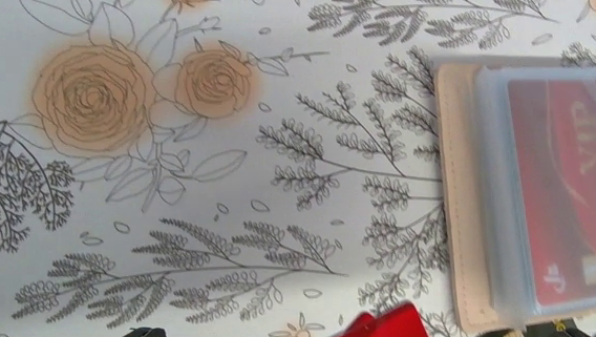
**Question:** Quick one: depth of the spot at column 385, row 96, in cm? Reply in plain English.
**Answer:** From the lens, the spot at column 385, row 96 is about 17.9 centimetres away.

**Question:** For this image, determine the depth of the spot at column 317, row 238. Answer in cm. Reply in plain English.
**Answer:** From where the picture was taken, the spot at column 317, row 238 is about 16.8 centimetres away.

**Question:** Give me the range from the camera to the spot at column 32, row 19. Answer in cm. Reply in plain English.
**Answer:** The distance from the camera to the spot at column 32, row 19 is 17.2 centimetres.

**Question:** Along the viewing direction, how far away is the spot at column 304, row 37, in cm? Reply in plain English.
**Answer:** Relative to the camera, the spot at column 304, row 37 sits at a depth of 18.0 centimetres.

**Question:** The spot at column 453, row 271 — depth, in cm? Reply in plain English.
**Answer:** The spot at column 453, row 271 appears at a camera distance of 16.8 centimetres.

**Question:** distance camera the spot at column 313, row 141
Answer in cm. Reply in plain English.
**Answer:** Relative to the camera, the spot at column 313, row 141 sits at a depth of 17.4 centimetres.

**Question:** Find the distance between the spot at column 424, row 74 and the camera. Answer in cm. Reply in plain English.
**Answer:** The distance from the camera to the spot at column 424, row 74 is 18.2 centimetres.

